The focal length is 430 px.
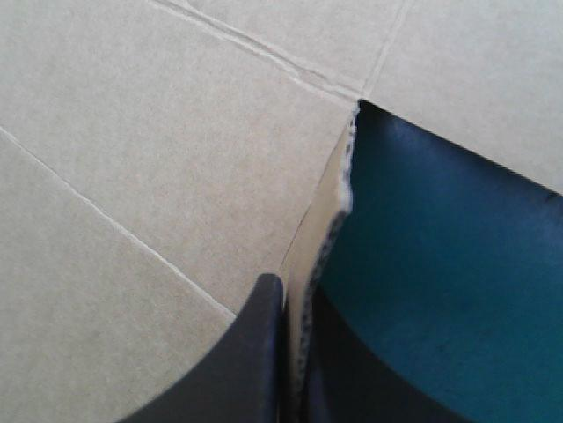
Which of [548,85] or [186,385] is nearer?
[186,385]

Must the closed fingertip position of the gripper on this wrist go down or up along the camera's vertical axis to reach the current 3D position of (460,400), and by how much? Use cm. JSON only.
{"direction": "down", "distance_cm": 4.1}

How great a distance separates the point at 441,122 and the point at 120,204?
0.152 meters

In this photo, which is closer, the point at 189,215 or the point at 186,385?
the point at 186,385

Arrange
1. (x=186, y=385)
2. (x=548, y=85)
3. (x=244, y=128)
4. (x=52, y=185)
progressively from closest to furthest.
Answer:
(x=186, y=385) < (x=548, y=85) < (x=244, y=128) < (x=52, y=185)

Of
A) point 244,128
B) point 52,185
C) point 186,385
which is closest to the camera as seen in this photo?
point 186,385

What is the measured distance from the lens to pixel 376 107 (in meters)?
0.163

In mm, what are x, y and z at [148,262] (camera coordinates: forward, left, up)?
(210, 64, -34)

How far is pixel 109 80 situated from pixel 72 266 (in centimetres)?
9.8

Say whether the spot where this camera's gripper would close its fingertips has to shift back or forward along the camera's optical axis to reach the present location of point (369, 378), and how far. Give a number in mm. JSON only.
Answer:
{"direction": "back", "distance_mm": 51}

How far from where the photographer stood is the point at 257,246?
0.186 m

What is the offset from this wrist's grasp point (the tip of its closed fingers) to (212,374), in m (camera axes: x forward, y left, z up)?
(-0.050, 0.013, 0.002)

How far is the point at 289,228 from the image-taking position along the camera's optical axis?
0.180 m

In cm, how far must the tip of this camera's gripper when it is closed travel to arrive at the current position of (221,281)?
7.7

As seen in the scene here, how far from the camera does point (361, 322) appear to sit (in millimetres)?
167

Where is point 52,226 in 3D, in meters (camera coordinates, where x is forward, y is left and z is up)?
(0.235, 0.122, -0.019)

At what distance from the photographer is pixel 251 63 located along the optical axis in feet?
0.607

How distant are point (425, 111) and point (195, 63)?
0.103 metres

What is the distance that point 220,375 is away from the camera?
7.3 cm

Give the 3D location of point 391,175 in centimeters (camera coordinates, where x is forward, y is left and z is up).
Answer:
(16.0, -4.1, 0.6)

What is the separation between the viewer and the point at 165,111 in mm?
204

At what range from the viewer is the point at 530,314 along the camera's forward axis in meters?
0.142

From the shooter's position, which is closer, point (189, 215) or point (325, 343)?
point (325, 343)

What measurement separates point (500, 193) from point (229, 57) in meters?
0.120

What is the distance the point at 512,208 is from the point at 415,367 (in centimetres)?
6.6

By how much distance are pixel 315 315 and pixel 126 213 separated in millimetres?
147

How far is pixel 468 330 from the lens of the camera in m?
0.151
